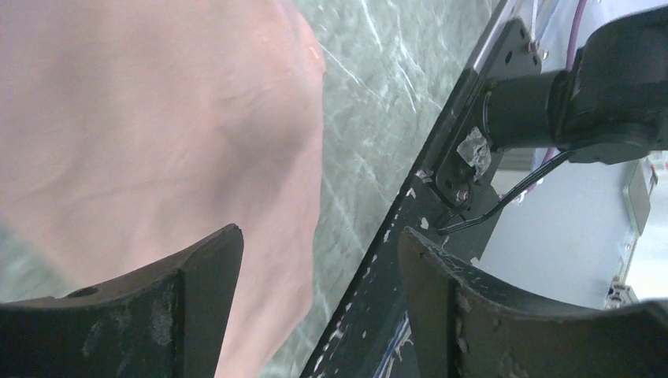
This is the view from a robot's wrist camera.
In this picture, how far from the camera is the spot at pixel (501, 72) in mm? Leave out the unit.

319

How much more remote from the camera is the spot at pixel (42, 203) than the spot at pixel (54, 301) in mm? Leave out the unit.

80

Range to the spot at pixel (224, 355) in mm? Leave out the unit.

198

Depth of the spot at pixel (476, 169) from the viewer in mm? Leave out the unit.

293

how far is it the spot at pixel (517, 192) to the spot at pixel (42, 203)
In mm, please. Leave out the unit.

320

